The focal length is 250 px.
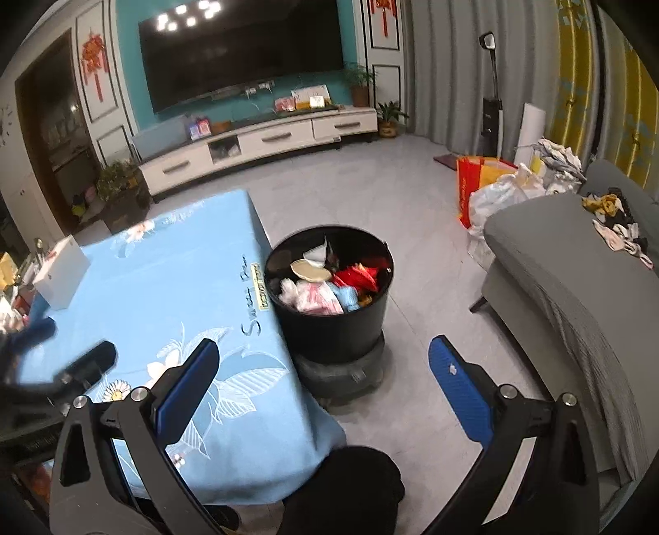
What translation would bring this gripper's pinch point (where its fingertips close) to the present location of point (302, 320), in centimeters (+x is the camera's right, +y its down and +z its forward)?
(-3.6, 4.0, 23.0)

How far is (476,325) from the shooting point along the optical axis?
29.59 inches

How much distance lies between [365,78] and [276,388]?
2.45 m

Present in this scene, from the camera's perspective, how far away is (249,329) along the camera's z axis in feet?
1.15

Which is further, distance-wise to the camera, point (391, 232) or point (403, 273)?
point (391, 232)

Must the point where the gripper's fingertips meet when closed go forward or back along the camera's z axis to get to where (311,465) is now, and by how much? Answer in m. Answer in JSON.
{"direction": "forward", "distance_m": 0.084}

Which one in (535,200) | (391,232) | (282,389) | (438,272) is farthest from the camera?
(391,232)

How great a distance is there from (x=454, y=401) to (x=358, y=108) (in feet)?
7.75

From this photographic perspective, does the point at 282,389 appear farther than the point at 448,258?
No

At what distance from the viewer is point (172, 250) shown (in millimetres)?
510

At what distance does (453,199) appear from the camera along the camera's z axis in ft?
4.42

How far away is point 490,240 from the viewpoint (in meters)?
0.57

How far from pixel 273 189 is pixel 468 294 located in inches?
51.24

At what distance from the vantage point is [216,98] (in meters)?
1.61

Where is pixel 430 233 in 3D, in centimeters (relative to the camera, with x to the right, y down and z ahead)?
(49.3, -16.3, 112.6)

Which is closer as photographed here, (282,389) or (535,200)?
(282,389)

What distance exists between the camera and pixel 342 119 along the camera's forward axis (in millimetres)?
1859

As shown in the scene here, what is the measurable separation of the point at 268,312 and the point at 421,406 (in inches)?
20.70

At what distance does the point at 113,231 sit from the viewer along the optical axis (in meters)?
1.47

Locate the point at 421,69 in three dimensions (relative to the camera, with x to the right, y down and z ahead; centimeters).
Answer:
(91.5, -190.8, 175.9)

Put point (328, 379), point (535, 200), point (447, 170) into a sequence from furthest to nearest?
point (447, 170) → point (535, 200) → point (328, 379)

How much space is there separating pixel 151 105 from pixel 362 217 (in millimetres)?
1969

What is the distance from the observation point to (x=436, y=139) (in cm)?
209.2

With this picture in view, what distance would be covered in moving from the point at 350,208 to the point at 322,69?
1446 mm

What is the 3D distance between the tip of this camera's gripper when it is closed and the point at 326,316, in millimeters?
215

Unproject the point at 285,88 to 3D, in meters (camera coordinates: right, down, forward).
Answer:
(-0.352, -1.530, 1.761)

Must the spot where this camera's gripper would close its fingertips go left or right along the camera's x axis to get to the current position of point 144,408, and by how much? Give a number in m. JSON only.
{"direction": "left", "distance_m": 0.057}
